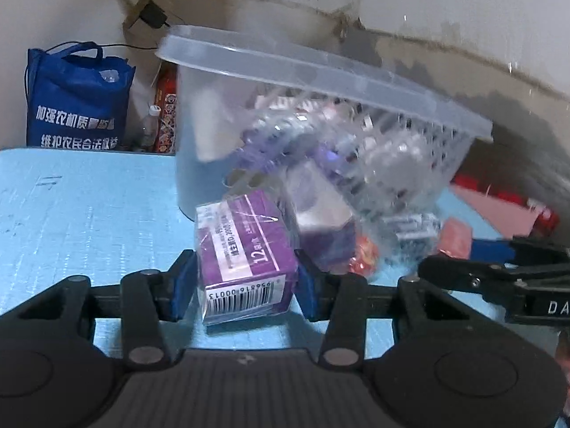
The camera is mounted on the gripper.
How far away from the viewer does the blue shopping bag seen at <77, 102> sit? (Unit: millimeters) 655 mm
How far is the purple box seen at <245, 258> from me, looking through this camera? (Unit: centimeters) 14.0 cm
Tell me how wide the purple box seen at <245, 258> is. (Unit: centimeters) 4.2 cm
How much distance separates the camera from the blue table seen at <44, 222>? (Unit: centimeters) 20.4 cm
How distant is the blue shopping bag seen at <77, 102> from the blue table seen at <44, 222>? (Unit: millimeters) 544 mm
